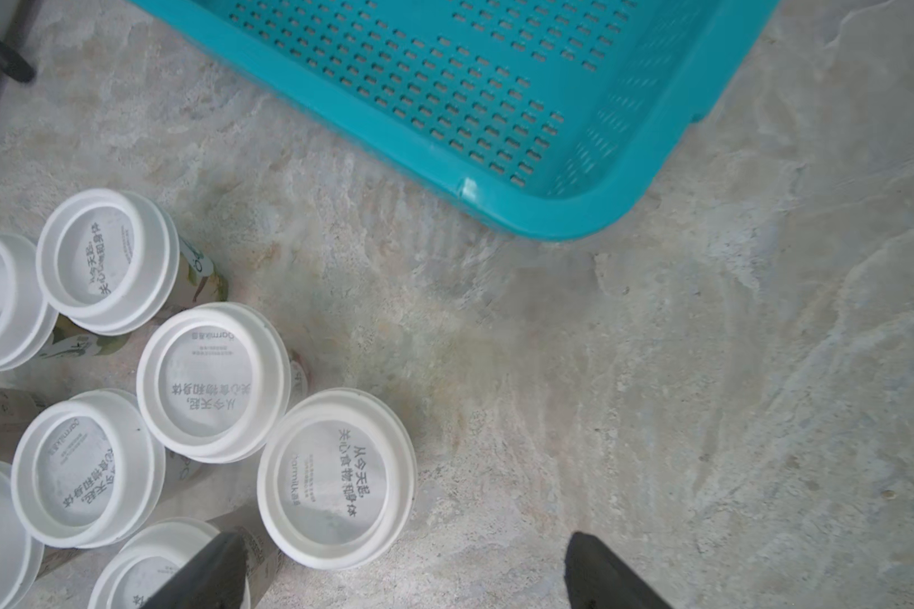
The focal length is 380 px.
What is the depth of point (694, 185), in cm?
22.5
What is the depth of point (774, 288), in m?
0.21
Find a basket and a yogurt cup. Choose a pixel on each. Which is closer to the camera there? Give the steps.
Basket: at (530, 93), depth ≈ 24.5 cm
Yogurt cup: at (121, 274), depth ≈ 19.4 cm
Compare the depths: 19.4 < 24.5
Answer: yogurt cup
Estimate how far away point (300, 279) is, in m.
0.26
